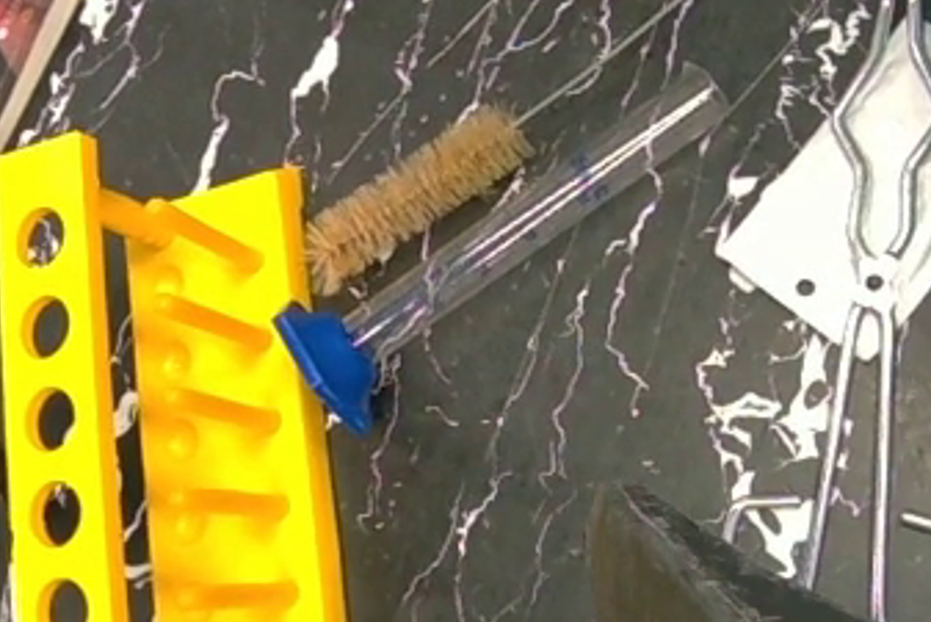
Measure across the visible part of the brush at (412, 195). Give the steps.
Physical size ≈ 9.1 cm
Endpoints: (309, 264), (518, 125)
Size in the image = √((518 − 309)² + (264 − 125)²) = 251 px
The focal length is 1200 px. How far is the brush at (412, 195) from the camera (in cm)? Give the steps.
Depth = focal length × physical size ÷ size in the image = 1200 × 9.1 ÷ 251 = 43.5 cm
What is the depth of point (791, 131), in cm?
39.8
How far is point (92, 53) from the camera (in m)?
0.537
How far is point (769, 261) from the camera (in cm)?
39.1
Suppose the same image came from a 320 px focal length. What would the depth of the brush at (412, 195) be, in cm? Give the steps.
Depth = focal length × physical size ÷ size in the image = 320 × 9.1 ÷ 251 = 11.6 cm
